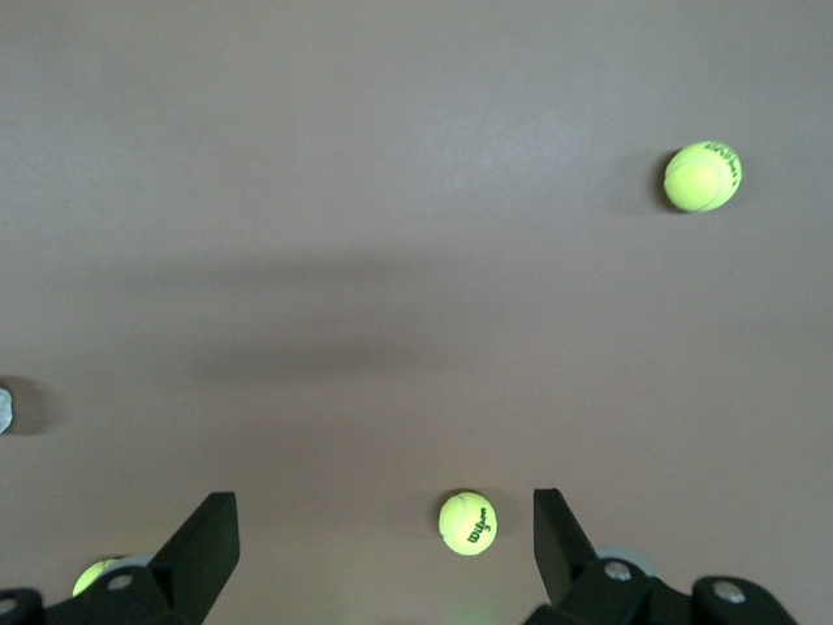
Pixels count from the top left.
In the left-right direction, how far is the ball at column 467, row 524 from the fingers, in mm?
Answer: right: 69
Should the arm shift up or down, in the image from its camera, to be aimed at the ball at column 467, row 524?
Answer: down
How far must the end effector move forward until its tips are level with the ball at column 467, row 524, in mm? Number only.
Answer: 381
